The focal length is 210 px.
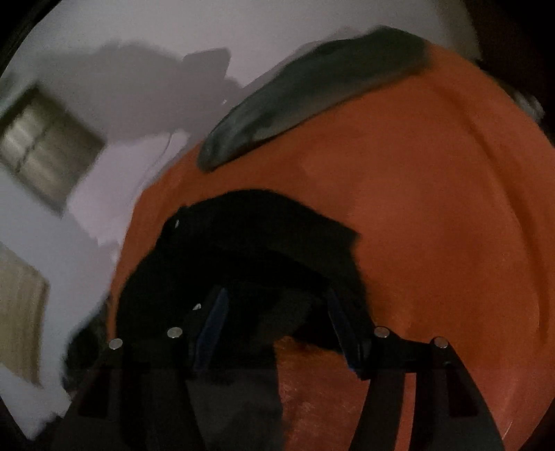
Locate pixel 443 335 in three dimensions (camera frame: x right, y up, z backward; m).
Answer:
(0.126, -0.076, -0.113)

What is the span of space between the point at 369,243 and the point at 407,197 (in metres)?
0.06

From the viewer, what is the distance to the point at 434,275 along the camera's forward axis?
13.9 cm

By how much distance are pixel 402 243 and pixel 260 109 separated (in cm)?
37.0

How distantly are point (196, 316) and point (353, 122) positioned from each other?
330 mm

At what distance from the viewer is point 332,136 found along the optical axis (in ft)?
0.99

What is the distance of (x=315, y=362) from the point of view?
167mm

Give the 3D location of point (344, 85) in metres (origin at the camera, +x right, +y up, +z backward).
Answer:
(0.123, 0.272, -0.304)

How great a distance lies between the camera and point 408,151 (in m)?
0.20

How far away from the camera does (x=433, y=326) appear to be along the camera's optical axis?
0.12 meters

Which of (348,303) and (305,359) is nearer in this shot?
(348,303)

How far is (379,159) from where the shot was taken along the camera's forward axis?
22.8 centimetres

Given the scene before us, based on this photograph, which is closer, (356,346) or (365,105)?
(356,346)

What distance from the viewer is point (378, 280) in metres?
0.17

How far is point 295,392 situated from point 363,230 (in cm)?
17.2

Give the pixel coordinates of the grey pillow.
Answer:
(312,101)

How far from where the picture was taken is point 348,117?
299 millimetres

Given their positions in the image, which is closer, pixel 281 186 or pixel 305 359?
pixel 305 359
